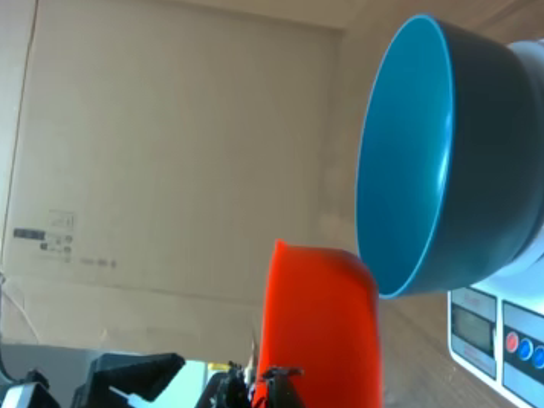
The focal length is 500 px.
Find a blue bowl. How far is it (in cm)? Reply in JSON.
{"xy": [454, 161], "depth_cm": 21.9}
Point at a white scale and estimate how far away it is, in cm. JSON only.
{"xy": [532, 317], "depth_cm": 27.9}
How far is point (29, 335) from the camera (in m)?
1.166
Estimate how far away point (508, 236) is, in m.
0.247
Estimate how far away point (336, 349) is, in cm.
11.9
